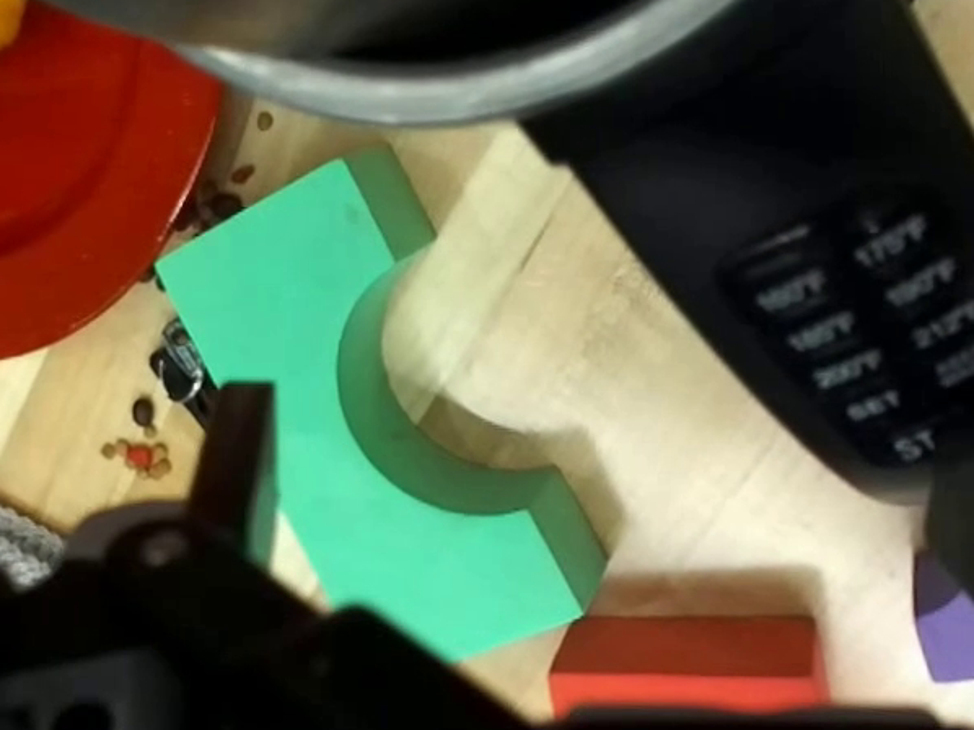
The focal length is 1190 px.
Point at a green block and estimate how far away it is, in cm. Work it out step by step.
Position in the image: (448, 545)
Edges: (266, 199), (503, 643)
Apparent size = √((503 − 266)² + (643 − 199)²) = 503 px
True size ≈ 15.2 cm
Distance from the camera = focal length × true size / apparent size = 1190 × 15.2 / 503 = 36.0 cm
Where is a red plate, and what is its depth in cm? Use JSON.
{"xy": [51, 165], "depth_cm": 41.8}
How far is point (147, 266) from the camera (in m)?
0.388
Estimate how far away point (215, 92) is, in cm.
36.9
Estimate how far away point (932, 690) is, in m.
0.357
